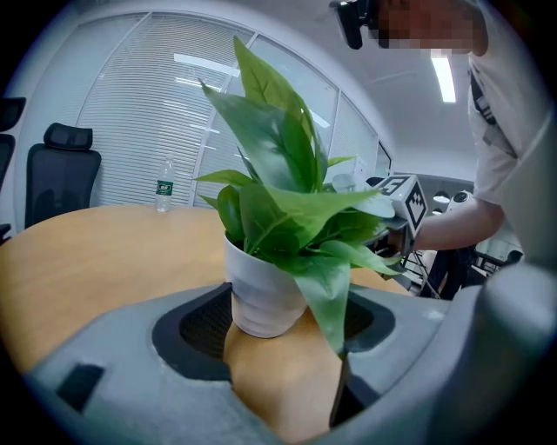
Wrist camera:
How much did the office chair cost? Can't tell from the photo.
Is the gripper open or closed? The gripper is open.
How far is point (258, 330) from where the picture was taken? Looks like 10.6 centimetres.
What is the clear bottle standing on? The wooden table.
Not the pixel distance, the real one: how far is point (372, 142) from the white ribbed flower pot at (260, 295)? Looks like 256.5 centimetres.
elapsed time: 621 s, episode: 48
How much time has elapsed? The elapsed time is 621 s.
